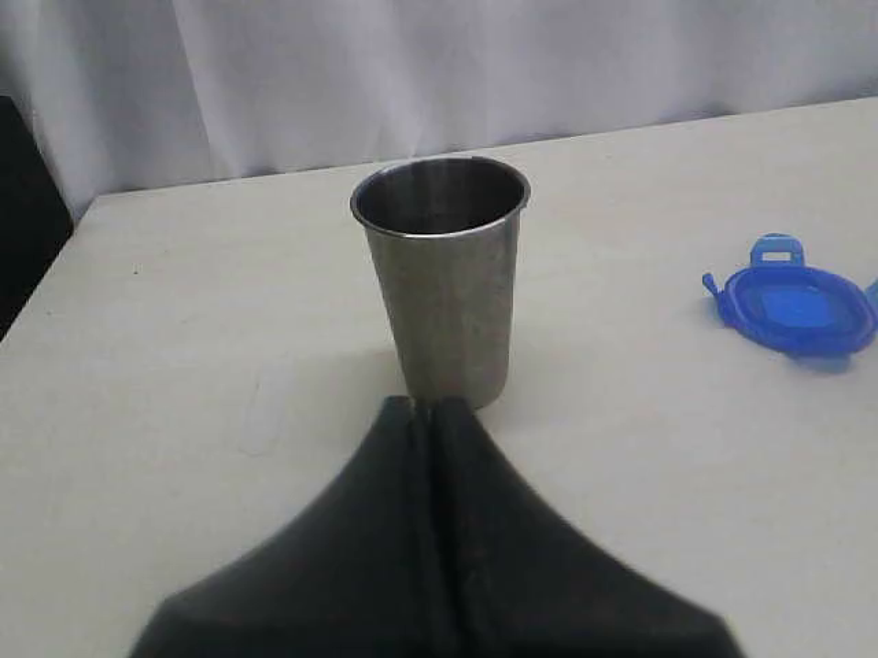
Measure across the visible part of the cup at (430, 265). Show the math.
Actual size ≈ 13.3 cm
Opposite edges: (414, 397), (444, 158)
Size in the image = √((444 − 414)² + (397 − 158)²) = 241 px
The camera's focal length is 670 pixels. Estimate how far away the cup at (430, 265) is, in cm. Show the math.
Distance = focal length × actual size / size in the image = 670 × 13.3 / 241 = 37.0 cm
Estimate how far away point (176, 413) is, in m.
0.397
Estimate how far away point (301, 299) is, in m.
0.483
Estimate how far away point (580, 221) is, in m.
0.538
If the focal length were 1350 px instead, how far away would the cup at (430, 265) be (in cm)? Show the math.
Distance = focal length × actual size / size in the image = 1350 × 13.3 / 241 = 74.5 cm
